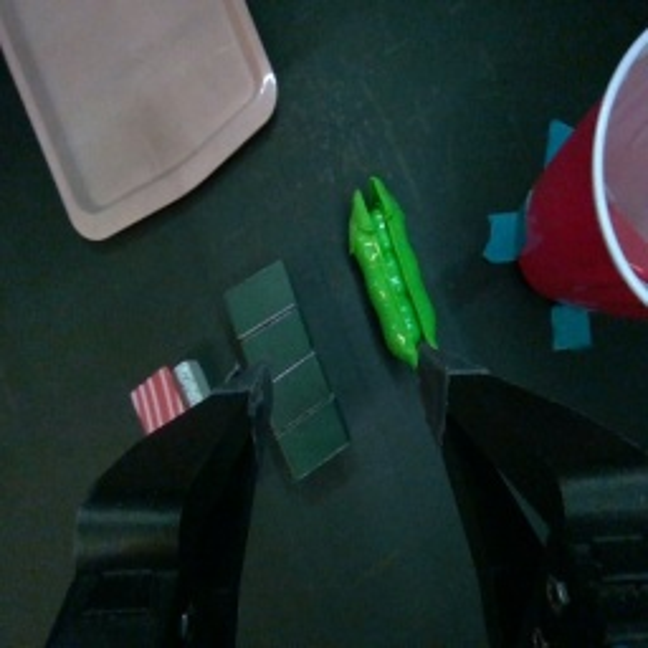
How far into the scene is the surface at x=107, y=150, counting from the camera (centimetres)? 25.2 centimetres
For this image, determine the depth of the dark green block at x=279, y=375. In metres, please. 0.214 metres
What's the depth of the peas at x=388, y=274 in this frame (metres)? 0.227 metres
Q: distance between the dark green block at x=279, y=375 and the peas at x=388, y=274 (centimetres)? 7.5 centimetres
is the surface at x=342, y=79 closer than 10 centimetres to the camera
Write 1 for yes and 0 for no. 0
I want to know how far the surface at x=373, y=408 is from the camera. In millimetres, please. 243 millimetres
